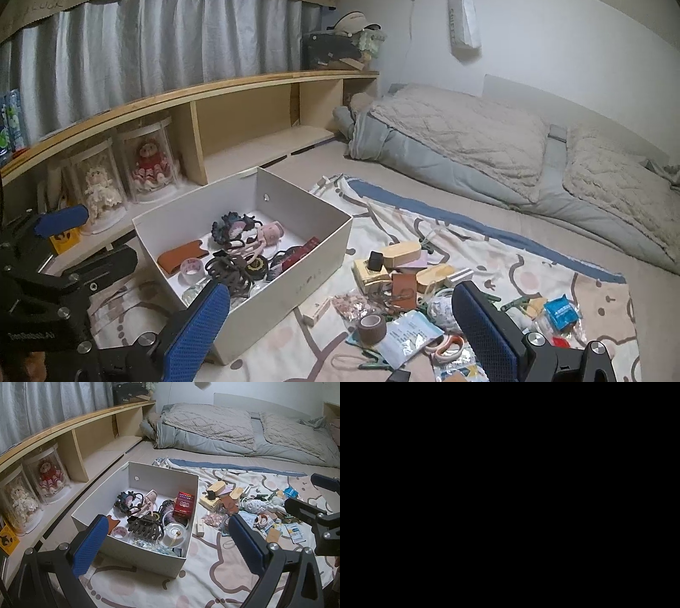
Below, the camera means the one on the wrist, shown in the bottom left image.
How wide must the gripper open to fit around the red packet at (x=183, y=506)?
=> The red packet at (x=183, y=506): about 5.8 centimetres.
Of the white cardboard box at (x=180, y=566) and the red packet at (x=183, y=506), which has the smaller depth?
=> Closer: the white cardboard box
